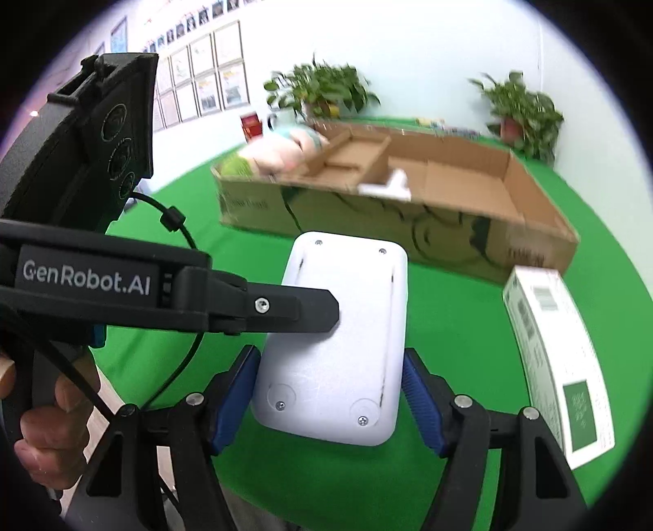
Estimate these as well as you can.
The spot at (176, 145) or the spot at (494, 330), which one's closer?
The spot at (494, 330)

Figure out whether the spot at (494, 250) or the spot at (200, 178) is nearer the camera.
The spot at (494, 250)

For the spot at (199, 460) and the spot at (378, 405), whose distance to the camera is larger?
The spot at (378, 405)

